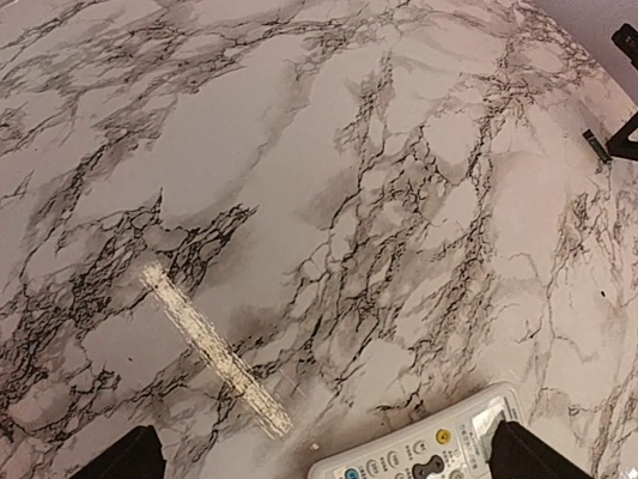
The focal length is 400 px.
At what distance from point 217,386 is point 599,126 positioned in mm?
474

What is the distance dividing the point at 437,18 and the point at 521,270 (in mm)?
279

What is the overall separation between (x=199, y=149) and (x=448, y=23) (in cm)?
30.5

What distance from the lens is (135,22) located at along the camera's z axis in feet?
0.907

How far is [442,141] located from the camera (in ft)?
0.974

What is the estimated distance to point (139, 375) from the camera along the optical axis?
0.185m

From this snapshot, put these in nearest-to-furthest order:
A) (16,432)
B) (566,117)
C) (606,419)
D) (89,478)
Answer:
(89,478)
(16,432)
(606,419)
(566,117)

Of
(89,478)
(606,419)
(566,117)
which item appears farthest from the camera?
(566,117)

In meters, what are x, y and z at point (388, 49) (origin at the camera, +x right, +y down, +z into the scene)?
(0.061, -0.168, 0.328)

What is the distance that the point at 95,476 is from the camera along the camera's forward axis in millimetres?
65

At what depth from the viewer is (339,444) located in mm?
195

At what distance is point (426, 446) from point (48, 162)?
0.276 meters

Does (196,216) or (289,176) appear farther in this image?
(289,176)

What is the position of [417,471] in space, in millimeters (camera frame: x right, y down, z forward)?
(49, 115, 175)

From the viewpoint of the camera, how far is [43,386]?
0.552ft

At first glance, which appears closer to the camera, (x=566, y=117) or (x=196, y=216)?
(x=196, y=216)

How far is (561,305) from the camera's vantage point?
0.874 feet

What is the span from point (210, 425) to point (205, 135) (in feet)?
0.570

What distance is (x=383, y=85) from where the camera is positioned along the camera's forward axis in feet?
1.005

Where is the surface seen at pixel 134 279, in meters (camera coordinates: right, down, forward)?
(-0.100, 0.022, 0.204)

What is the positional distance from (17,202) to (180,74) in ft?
0.469

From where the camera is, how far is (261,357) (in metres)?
0.205

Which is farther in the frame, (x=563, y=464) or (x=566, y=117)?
(x=566, y=117)
